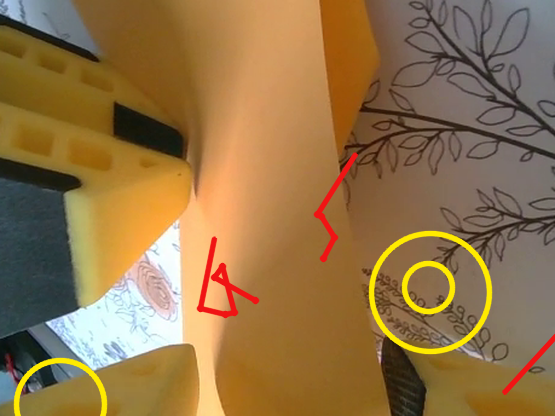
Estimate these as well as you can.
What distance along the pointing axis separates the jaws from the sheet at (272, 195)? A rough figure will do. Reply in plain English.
About 0.02 metres along the axis.

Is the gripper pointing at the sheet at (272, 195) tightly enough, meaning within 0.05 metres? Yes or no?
yes

